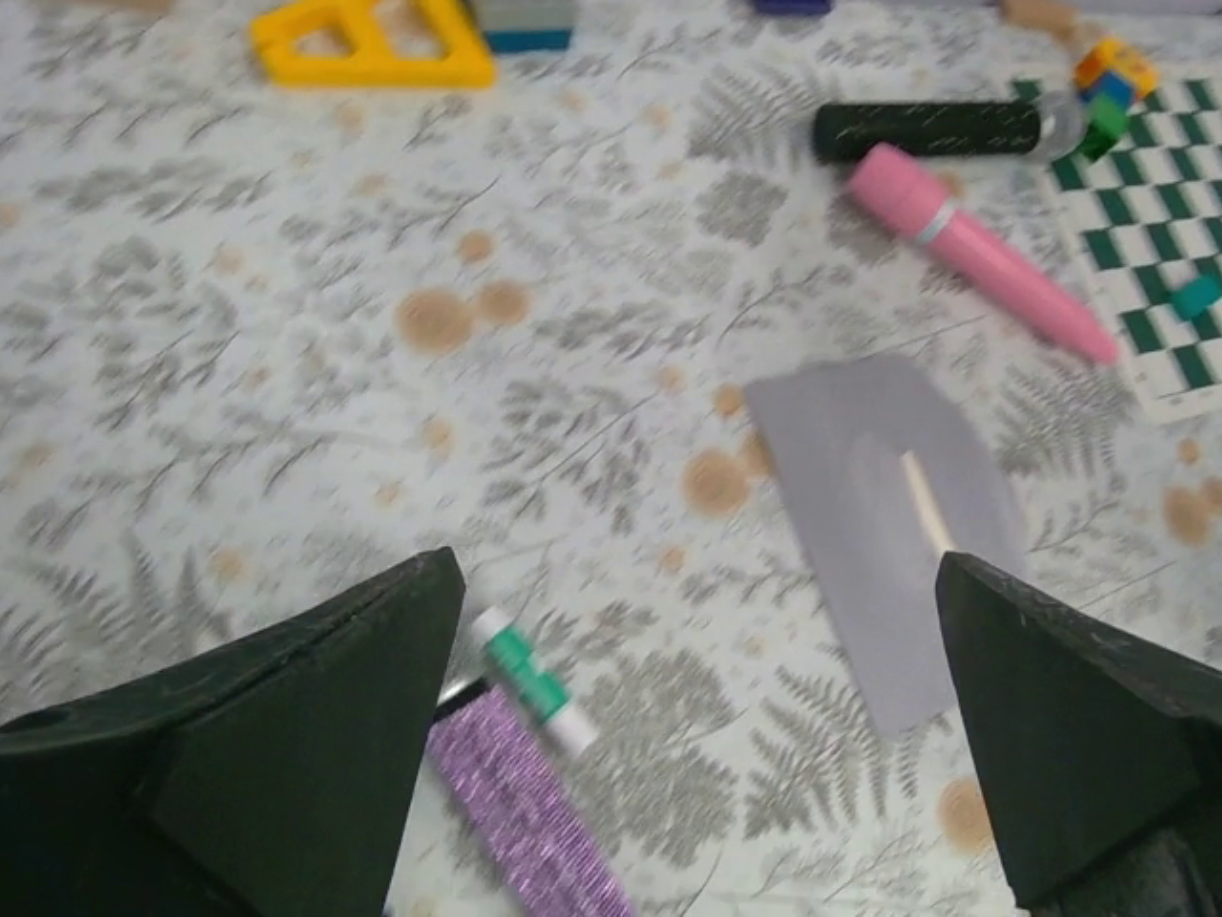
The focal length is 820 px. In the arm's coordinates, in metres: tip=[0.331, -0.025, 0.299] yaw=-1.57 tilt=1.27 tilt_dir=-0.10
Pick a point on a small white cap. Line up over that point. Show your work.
Small white cap: at (573, 730)
Where the gripper would land: (515, 709)
Error right in the image: about 0.026 m
Error up in the image: about -0.010 m
Image right, in the arm's axes = (cos(yaw), sin(yaw)) = (cos(-1.57), sin(-1.57)) = (0.001, -1.000)
Image up, in the arm's axes = (-sin(yaw), cos(yaw)) = (1.000, 0.001)
Move = error right * image right + error up * image up = 0.026 * (0.001, -1.000) + (-0.010) * (1.000, 0.001) = (-0.010, -0.026) m
New position = tip + move = (0.331, -0.025) + (-0.010, -0.026) = (0.321, -0.051) m
Length of the move = sqrt((-0.010)^2 + (-0.026)^2) = 0.028 m
Lined up already (within 0.02 m)? 0.028 >= 0.02, so no
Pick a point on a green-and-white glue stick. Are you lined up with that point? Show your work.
Green-and-white glue stick: at (541, 688)
Where the gripper would land: (515, 709)
Error right in the image: about 0.009 m
Error up in the image: about 0.009 m
Image right, in the arm's axes = (cos(yaw), sin(yaw)) = (cos(-1.57), sin(-1.57)) = (0.001, -1.000)
Image up, in the arm's axes = (-sin(yaw), cos(yaw)) = (1.000, 0.001)
Move = error right * image right + error up * image up = 0.009 * (0.001, -1.000) + 0.009 * (1.000, 0.001) = (0.009, -0.009) m
New position = tip + move = (0.331, -0.025) + (0.009, -0.009) = (0.340, -0.034) m
Length of the move = sqrt(0.009^2 + (-0.009)^2) = 0.013 m
Lined up (within 0.02 m)? 0.013 < 0.02, so yes
